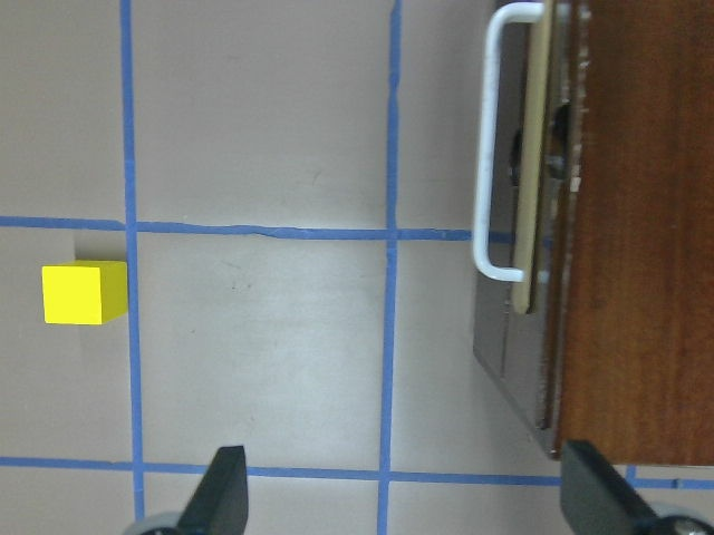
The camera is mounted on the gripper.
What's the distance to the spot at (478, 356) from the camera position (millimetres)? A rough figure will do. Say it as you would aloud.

Four hundred sixty-eight millimetres

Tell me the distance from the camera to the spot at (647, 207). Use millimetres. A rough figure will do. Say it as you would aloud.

Two hundred seventy-eight millimetres

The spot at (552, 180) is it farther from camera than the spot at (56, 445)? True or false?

False

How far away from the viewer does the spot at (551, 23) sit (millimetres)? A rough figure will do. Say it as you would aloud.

Two hundred ninety-seven millimetres

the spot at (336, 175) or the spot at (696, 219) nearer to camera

The spot at (696, 219)

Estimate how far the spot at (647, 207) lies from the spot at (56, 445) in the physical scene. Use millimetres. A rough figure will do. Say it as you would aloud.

Five hundred forty millimetres

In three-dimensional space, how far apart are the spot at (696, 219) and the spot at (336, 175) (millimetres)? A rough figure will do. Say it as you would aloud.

Two hundred eighty-four millimetres

